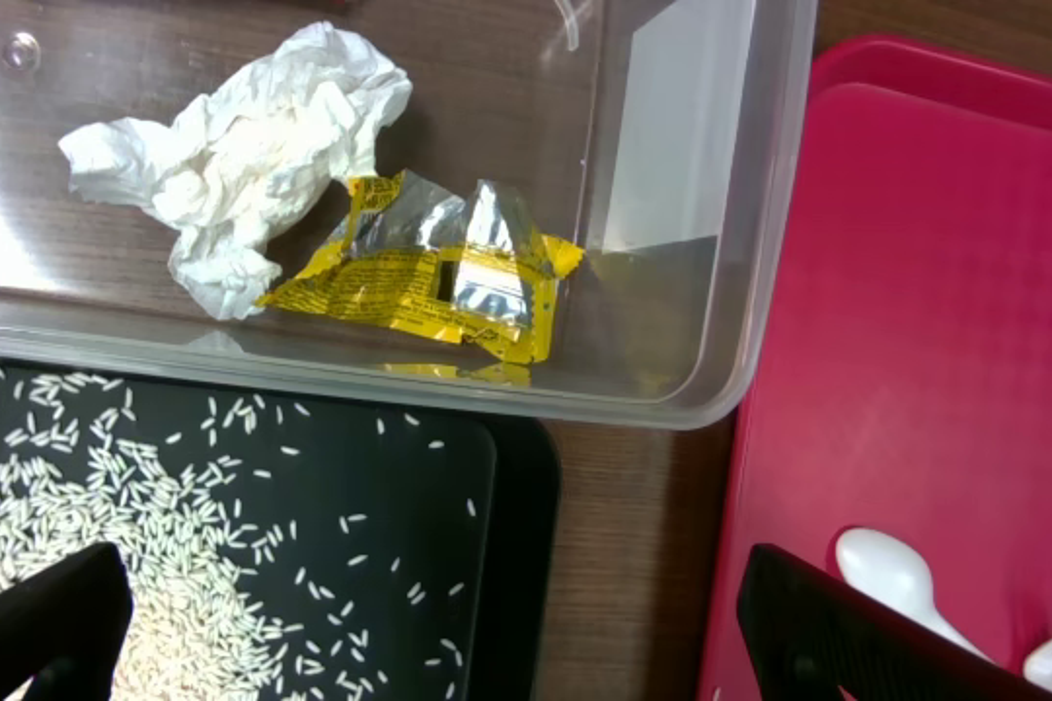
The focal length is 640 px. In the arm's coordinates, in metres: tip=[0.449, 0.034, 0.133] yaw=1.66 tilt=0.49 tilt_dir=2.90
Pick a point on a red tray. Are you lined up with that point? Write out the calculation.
Red tray: at (899, 429)
Where the gripper would land: (371, 447)
Offset right in the picture ~ 0.233 m
Offset up in the picture ~ 0.003 m
Picture right, in the arm's axes = (cos(yaw), sin(yaw)) = (cos(1.66), sin(1.66)) = (-0.089, 0.996)
Picture up, in the arm's axes = (-sin(yaw), cos(yaw)) = (-0.996, -0.089)
Move = offset right * picture right + offset up * picture up = 0.233 * (-0.089, 0.996) + 0.003 * (-0.996, -0.089) = (-0.024, 0.232) m
Target = tip + move = (0.449, 0.034) + (-0.024, 0.232) = (0.425, 0.266) m
Distance to move = sqrt((-0.024)**2 + 0.232**2) = 0.233 m
Lined up (within 0.02 m)? 0.233 >= 0.02, so no
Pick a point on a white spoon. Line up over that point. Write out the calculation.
White spoon: at (887, 571)
Where the gripper would land: (371, 447)
Offset right in the picture ~ 0.222 m
Offset up in the picture ~ -0.058 m
Picture right, in the arm's axes = (cos(yaw), sin(yaw)) = (cos(1.66), sin(1.66)) = (-0.089, 0.996)
Picture up, in the arm's axes = (-sin(yaw), cos(yaw)) = (-0.996, -0.089)
Move = offset right * picture right + offset up * picture up = 0.222 * (-0.089, 0.996) + (-0.058) * (-0.996, -0.089) = (0.038, 0.226) m
Target = tip + move = (0.449, 0.034) + (0.038, 0.226) = (0.487, 0.260) m
Distance to move = sqrt(0.038**2 + 0.226**2) = 0.229 m
Lined up before moving (within 0.02 m)? 0.229 >= 0.02, so no
